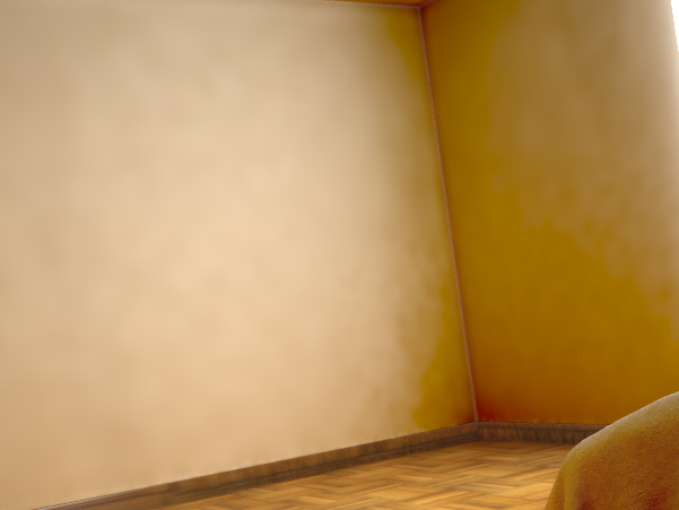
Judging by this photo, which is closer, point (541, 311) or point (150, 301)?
point (150, 301)

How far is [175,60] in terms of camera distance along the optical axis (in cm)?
487

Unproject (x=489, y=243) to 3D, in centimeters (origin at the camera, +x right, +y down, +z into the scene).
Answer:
(80, -6, 543)

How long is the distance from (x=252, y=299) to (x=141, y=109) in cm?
108

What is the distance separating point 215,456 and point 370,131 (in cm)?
194

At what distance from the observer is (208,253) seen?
484 centimetres

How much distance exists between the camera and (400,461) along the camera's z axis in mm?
5085

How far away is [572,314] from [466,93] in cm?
136

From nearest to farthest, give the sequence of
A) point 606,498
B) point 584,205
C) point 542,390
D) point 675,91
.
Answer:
point 606,498, point 675,91, point 584,205, point 542,390

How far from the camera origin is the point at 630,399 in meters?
4.72

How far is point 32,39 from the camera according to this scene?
448 cm

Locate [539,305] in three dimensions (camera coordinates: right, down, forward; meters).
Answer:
(1.01, 0.26, 5.16)

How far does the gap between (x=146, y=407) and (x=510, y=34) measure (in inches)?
103

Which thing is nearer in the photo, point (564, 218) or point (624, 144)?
point (624, 144)

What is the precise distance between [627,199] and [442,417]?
5.25 feet

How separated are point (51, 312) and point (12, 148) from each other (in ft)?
2.47

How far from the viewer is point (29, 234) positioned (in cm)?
436

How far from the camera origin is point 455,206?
5636 mm

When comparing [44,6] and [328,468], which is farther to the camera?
[328,468]

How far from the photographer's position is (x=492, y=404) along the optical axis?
5.51 meters

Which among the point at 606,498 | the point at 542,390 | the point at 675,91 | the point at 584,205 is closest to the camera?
the point at 606,498

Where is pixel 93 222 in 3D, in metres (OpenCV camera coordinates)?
(-1.14, -0.15, 4.53)

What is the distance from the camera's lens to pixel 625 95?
4.62 meters
